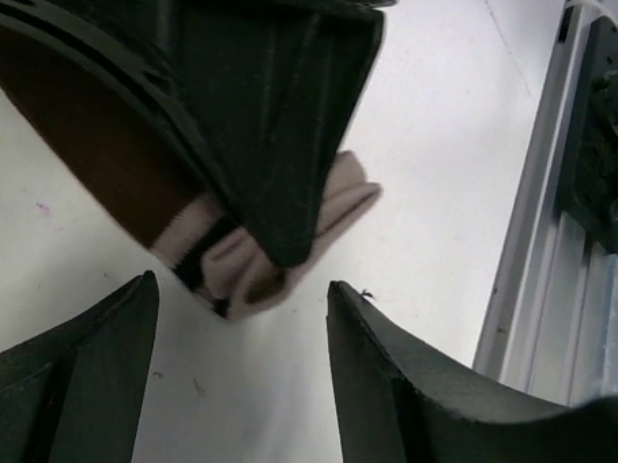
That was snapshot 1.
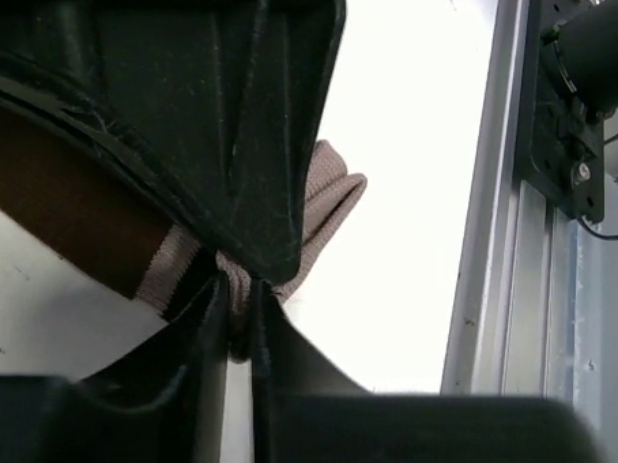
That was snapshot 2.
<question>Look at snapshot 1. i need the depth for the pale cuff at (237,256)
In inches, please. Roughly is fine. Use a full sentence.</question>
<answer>Relative to the camera, the pale cuff at (237,256) sits at a depth of 6 inches.</answer>
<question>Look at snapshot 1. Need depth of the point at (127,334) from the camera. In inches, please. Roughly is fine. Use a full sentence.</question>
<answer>From the look of it, the point at (127,334) is 5 inches from the camera.</answer>
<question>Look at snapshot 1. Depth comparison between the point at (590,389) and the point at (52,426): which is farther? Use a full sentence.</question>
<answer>As for the point at (590,389) and the point at (52,426), the farther away is the point at (590,389).</answer>
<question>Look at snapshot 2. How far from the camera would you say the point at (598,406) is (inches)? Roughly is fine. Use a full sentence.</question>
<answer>The point at (598,406) has a depth from the camera of 11 inches.</answer>
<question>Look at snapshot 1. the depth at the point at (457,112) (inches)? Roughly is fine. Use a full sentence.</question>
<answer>The distance between the lens and the point at (457,112) is 12 inches.</answer>
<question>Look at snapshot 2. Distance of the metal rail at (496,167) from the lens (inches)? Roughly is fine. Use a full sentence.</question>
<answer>Seen from the camera, the metal rail at (496,167) lies at a depth of 12 inches.</answer>
